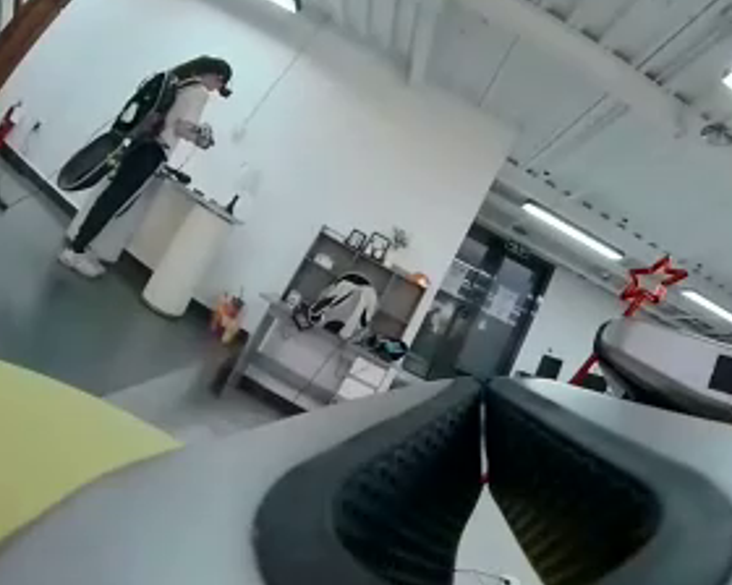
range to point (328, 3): 2.74 meters
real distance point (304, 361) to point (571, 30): 2.69 meters
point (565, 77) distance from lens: 2.06 meters
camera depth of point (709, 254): 3.02 meters
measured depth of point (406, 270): 2.92 meters
